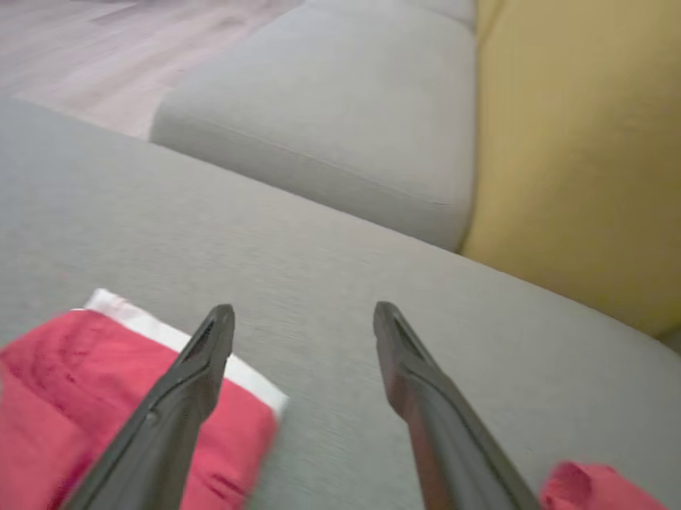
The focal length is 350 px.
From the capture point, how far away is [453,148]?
0.721 m

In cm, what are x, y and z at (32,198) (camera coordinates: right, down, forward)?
(-31.0, -5.7, 31.7)

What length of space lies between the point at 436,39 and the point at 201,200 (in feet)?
3.760

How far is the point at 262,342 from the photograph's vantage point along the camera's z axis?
292 mm

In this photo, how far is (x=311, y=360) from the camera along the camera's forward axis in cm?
29.6

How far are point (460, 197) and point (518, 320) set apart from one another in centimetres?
27.1

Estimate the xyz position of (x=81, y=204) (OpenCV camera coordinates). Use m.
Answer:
(-0.265, -0.052, 0.330)

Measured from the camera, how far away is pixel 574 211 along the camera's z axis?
1.552 feet

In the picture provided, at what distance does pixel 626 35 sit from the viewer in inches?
17.00

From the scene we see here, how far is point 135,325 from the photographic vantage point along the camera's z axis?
228 millimetres

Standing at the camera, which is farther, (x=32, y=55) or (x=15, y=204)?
(x=32, y=55)

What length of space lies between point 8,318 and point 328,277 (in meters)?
0.274

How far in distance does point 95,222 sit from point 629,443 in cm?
55.8

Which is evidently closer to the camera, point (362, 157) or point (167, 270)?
point (167, 270)

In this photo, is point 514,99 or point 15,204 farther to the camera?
point 514,99

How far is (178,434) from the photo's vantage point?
6.9cm

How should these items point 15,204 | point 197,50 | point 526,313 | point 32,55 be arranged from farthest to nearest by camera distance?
point 197,50 → point 32,55 → point 526,313 → point 15,204

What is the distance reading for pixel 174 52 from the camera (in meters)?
1.501

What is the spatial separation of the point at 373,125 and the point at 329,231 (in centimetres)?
34.2

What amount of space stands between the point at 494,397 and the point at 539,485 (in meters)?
0.070

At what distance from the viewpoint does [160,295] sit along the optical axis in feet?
0.951

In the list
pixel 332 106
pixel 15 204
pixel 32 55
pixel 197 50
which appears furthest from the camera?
pixel 197 50

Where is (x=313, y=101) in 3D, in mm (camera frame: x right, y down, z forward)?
(-52, -290, 666)
